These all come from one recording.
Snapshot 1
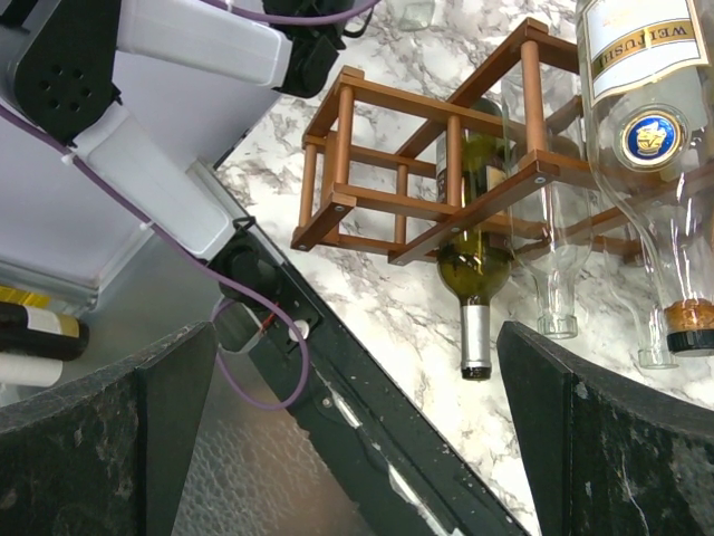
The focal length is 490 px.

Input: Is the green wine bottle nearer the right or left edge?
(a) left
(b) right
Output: (b)
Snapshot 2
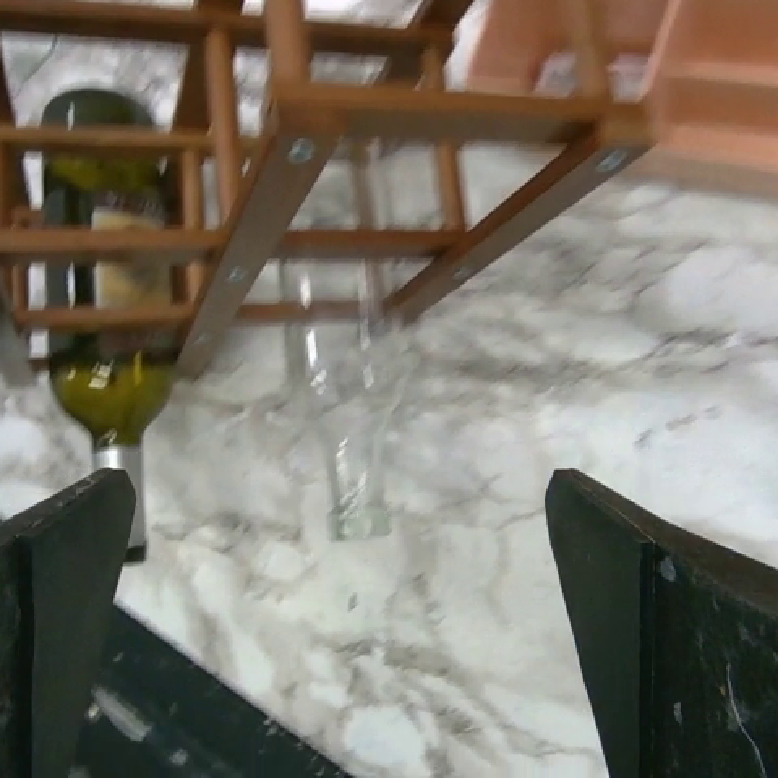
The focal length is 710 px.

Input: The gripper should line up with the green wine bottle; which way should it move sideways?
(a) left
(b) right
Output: (a)
